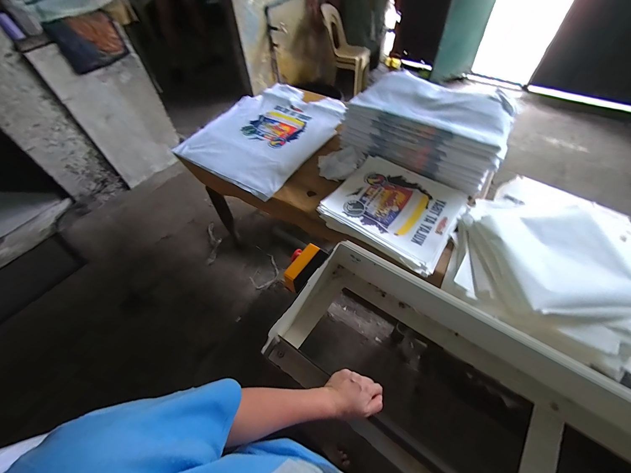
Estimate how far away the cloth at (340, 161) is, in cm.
108.2
